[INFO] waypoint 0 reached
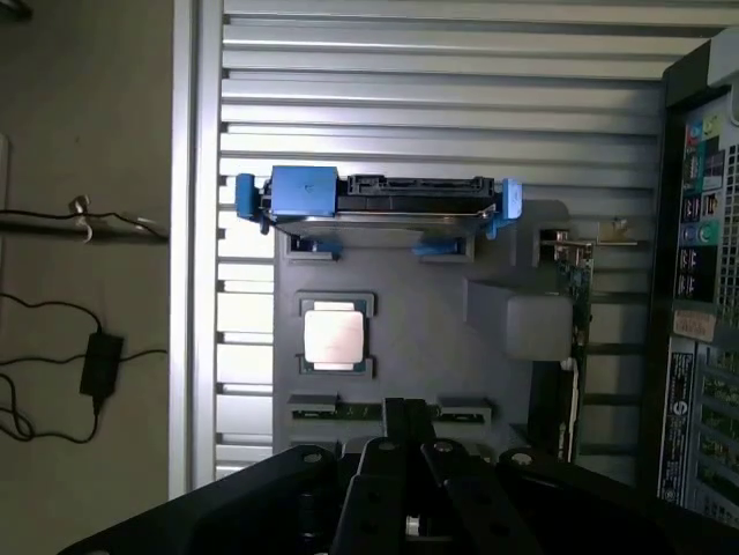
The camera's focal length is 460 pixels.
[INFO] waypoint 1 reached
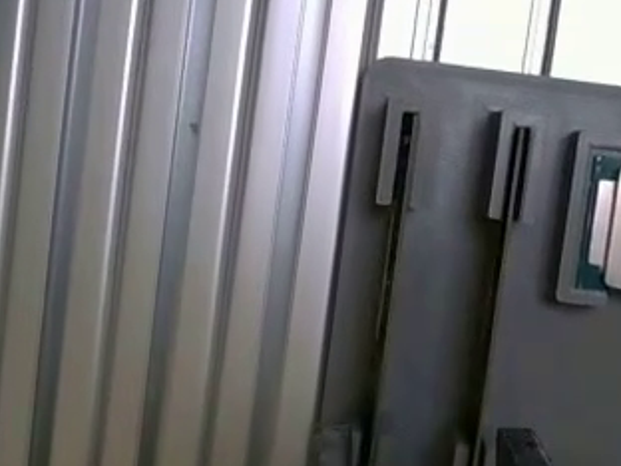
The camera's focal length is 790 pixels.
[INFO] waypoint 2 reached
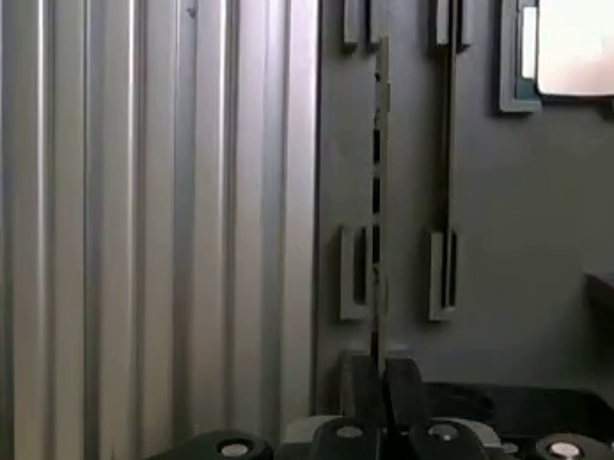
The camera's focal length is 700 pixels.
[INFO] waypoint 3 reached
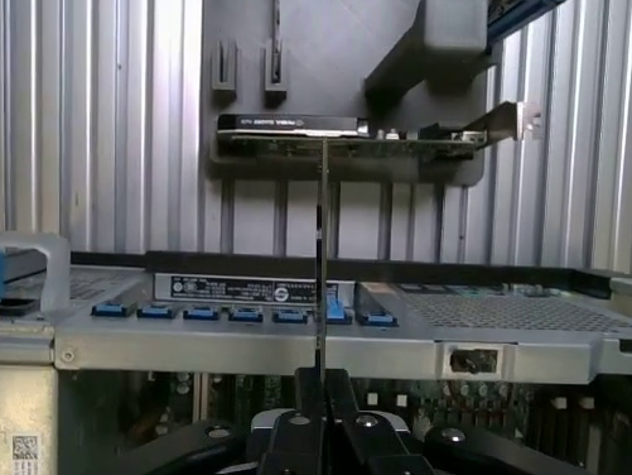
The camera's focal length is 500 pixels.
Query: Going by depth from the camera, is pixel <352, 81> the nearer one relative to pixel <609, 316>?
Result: No.
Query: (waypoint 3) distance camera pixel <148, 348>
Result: 19.7 centimetres.
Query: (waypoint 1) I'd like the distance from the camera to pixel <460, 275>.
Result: 26.9 centimetres.
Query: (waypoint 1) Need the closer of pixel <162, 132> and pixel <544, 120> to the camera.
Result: Pixel <544, 120>.
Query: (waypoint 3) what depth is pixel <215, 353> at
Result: 20.0 centimetres.
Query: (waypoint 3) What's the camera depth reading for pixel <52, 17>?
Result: 34.1 centimetres.
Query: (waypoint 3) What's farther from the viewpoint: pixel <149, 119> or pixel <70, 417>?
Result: Pixel <149, 119>.
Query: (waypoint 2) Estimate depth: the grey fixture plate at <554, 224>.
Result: 29.8 centimetres.
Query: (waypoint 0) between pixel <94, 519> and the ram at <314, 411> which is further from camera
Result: Pixel <94, 519>.
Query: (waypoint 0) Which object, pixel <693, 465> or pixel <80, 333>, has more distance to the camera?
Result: Pixel <80, 333>.
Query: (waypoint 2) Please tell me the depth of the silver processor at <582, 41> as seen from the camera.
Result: 27.4 centimetres.
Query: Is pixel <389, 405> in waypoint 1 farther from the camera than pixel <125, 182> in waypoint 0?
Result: No.
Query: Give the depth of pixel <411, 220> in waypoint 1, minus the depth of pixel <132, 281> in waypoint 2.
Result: -4.4 centimetres.
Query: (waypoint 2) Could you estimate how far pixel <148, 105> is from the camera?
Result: 30.2 centimetres.
